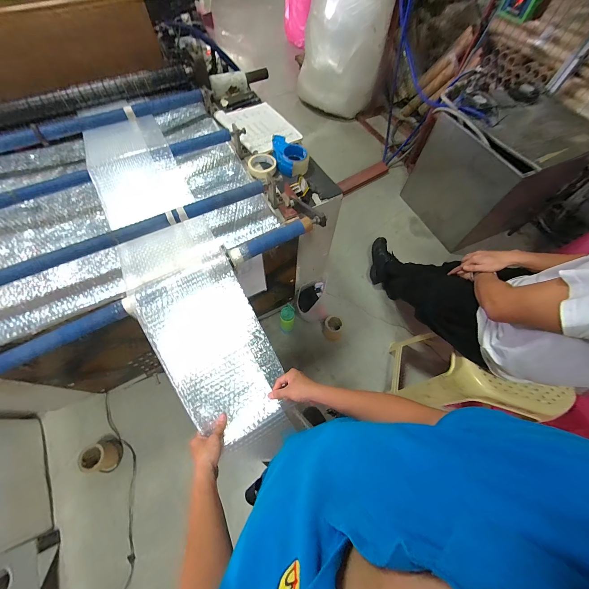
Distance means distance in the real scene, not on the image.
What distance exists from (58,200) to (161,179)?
0.362m

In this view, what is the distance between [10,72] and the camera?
86.7 cm

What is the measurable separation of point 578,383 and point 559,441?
52.9 centimetres

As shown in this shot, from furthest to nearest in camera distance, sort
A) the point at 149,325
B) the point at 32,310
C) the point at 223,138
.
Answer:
the point at 223,138 > the point at 32,310 > the point at 149,325

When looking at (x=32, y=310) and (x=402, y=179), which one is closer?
(x=32, y=310)

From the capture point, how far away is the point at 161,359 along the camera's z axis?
554 millimetres

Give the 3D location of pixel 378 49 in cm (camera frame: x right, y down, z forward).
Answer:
(61.4, -179.9, 187.5)

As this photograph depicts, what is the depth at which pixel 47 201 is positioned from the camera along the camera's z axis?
799 millimetres

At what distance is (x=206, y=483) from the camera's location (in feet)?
1.438

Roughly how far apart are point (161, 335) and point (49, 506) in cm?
118.7

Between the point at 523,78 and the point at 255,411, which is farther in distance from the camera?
the point at 523,78

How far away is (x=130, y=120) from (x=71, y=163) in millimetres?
258

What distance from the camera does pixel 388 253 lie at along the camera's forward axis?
1513mm

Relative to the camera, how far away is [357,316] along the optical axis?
1.436 meters

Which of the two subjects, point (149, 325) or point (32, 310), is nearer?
point (149, 325)

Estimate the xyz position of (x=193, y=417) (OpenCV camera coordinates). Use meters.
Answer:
(-0.215, 0.262, 0.545)

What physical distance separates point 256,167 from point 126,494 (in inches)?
56.22

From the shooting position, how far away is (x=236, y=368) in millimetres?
587

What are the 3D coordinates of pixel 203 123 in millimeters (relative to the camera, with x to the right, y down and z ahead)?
(-352, -660, 986)

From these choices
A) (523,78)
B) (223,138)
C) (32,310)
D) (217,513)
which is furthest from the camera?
(523,78)

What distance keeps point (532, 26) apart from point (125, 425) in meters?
3.089

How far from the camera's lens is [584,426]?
113.3 centimetres

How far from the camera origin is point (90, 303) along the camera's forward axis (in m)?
0.655
